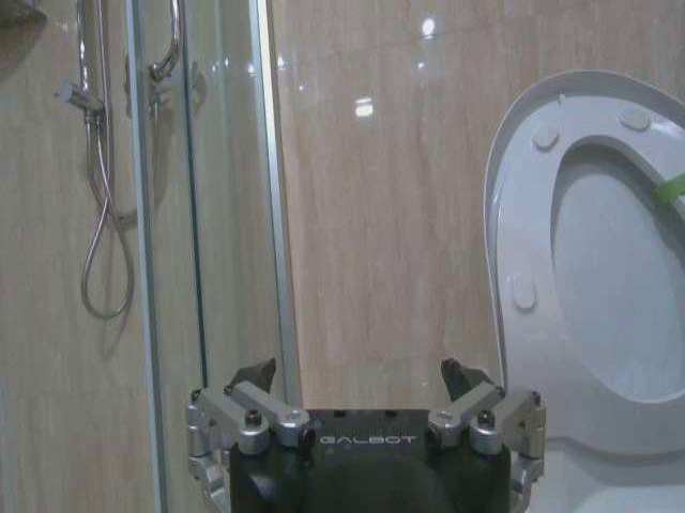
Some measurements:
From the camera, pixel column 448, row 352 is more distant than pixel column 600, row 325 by 32 cm.
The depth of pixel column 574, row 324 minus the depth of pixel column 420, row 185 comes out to -35 cm.
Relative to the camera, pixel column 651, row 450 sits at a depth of 47 cm.
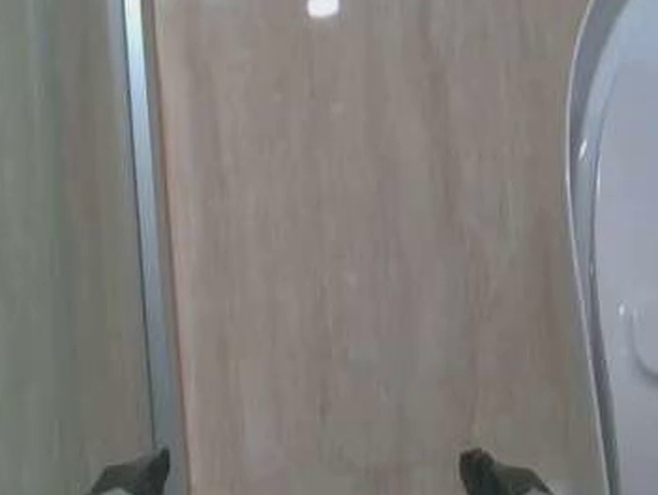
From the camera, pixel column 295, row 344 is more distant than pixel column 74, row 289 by 18 cm.
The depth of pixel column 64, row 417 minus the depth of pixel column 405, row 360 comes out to -21 cm.
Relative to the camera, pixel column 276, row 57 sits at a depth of 83 cm.
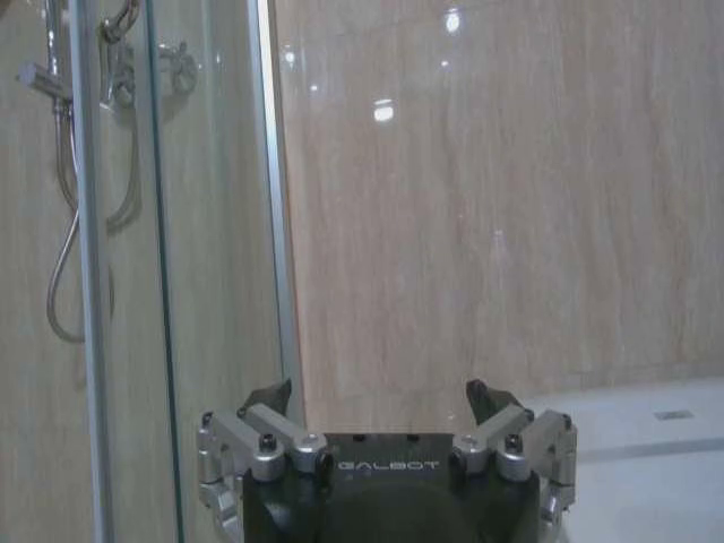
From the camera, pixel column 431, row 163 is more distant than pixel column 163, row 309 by 39 cm.
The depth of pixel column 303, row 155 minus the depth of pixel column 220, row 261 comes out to 26 cm.
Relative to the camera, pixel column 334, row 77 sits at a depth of 85 cm.
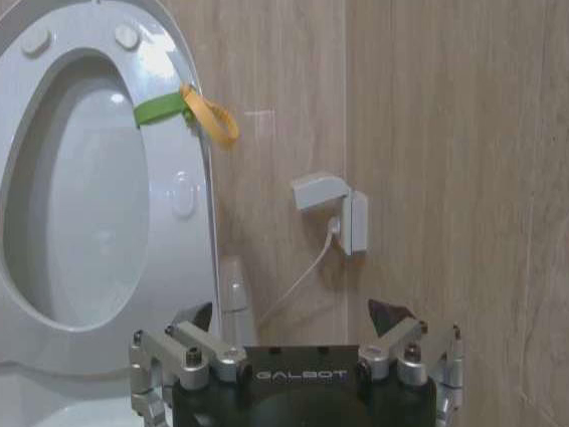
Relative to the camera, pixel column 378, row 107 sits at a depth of 67 cm.
